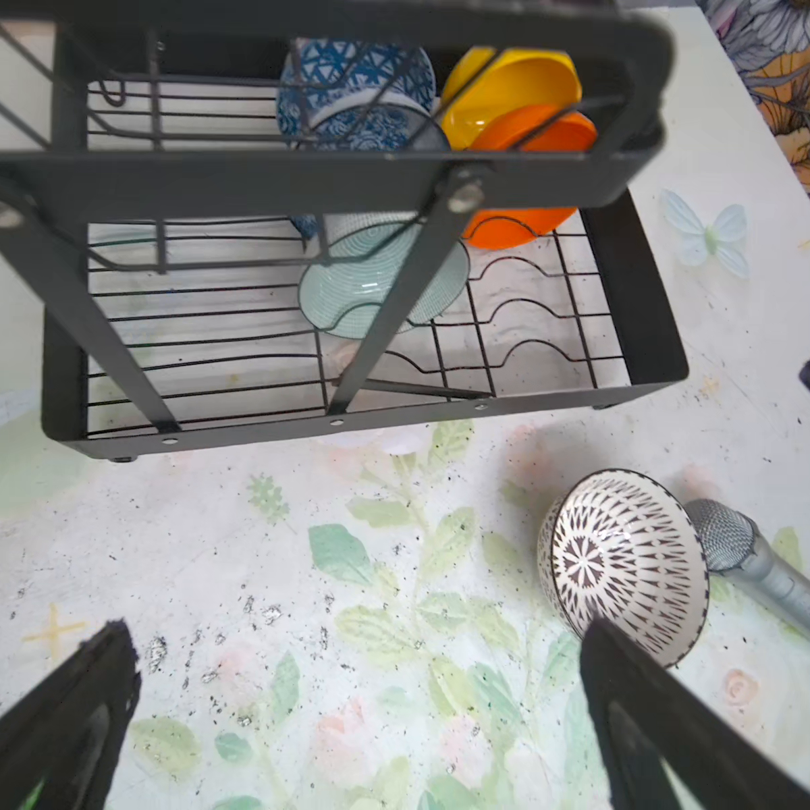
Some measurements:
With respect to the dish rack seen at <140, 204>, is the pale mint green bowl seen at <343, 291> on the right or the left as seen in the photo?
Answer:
Right
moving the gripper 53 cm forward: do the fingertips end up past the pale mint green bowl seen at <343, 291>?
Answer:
Yes
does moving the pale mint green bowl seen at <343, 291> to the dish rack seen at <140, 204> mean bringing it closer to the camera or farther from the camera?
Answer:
Closer
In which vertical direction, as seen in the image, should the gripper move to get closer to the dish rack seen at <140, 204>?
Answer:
Up
